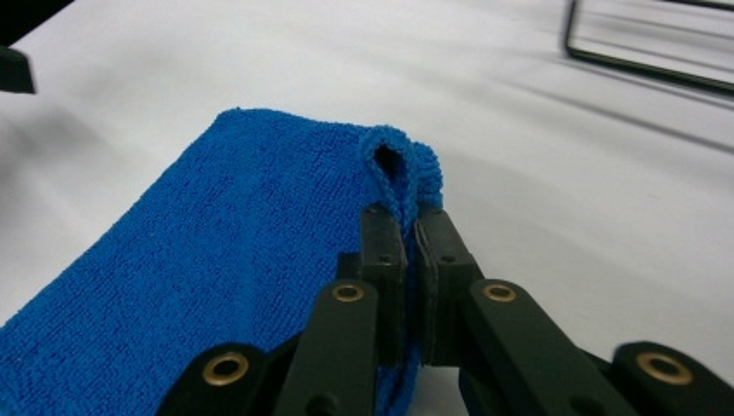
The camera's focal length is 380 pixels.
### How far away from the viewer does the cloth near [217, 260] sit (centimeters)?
15.0 cm.

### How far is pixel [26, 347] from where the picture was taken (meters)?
0.138 m.

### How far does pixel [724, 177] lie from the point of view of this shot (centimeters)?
12.8 cm.

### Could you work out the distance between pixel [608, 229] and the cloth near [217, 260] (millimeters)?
145 mm.

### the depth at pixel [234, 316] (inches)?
5.0 in.

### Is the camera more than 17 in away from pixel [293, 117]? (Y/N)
N.

